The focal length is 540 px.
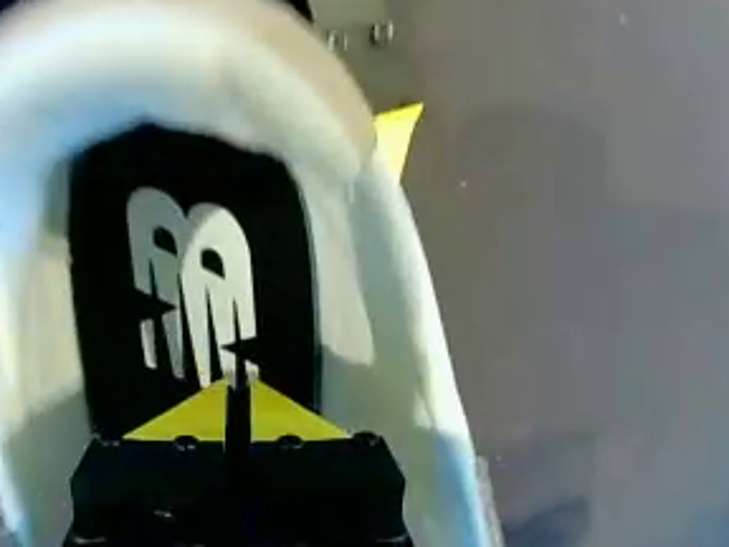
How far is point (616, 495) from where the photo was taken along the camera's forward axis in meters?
0.229

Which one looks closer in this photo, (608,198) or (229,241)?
(229,241)

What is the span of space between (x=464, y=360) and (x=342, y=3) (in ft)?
0.419

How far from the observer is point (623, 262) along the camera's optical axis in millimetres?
207

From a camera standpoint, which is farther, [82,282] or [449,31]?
[449,31]

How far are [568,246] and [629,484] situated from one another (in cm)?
13.4

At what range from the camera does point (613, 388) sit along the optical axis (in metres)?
0.215

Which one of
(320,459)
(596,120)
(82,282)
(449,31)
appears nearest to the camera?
(320,459)

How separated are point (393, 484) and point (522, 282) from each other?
0.125m

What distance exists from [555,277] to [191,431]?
15.0cm

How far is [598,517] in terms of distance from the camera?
228mm

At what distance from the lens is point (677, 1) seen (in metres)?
0.205

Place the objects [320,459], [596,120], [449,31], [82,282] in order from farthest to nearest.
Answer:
[596,120], [449,31], [82,282], [320,459]

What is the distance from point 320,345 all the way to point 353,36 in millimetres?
72

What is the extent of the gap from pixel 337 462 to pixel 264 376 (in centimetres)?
4.7

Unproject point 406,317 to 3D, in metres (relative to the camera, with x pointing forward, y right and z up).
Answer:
(0.100, 0.008, -0.008)

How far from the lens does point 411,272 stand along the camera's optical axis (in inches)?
3.86

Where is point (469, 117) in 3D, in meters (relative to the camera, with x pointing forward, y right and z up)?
(0.178, 0.038, 0.052)

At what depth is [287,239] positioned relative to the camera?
122mm

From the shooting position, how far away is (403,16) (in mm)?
167

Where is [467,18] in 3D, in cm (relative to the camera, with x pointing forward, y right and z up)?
(17.4, 4.0, 8.8)

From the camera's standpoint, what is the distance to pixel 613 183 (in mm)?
201

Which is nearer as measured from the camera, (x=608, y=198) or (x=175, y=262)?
(x=175, y=262)
